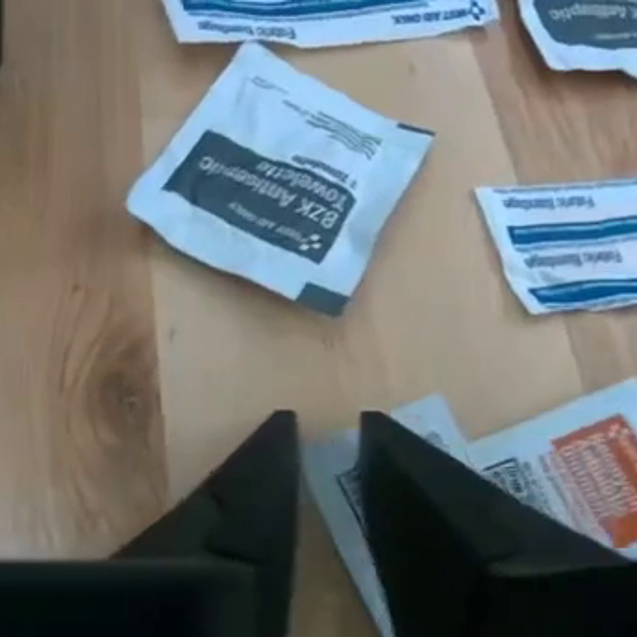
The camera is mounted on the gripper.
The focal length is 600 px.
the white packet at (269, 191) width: 48 mm
